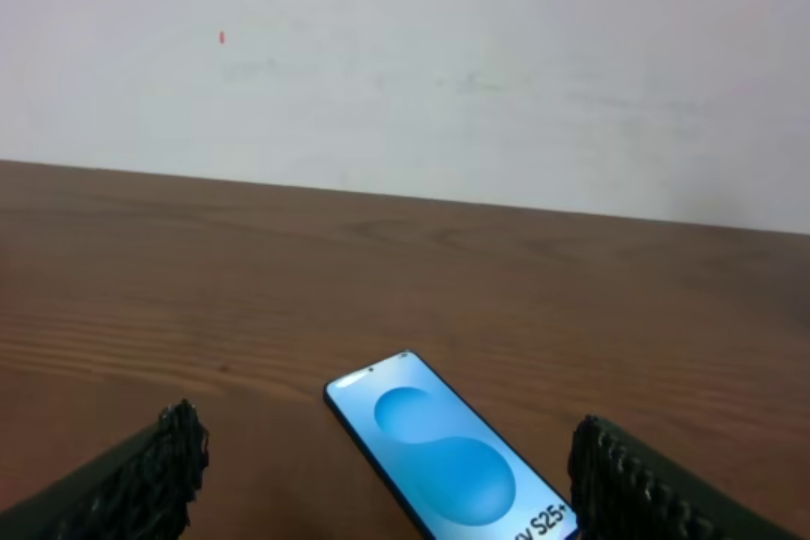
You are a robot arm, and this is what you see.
<question>Work out how far the phone at (x=471, y=494) is from the camera's viewpoint. In centimeters, please. Just the number.</question>
<answer>26.0</answer>
<question>Does the phone at (x=471, y=494) appear on the left or right relative to the tool tip?</question>
<answer>right</answer>
<question>Looking at the wrist camera feed, what's the up/down separation between the phone at (x=471, y=494) and the gripper's pointing line (centimeters)? Just the number. Positive means down.</question>
<answer>+15.0</answer>
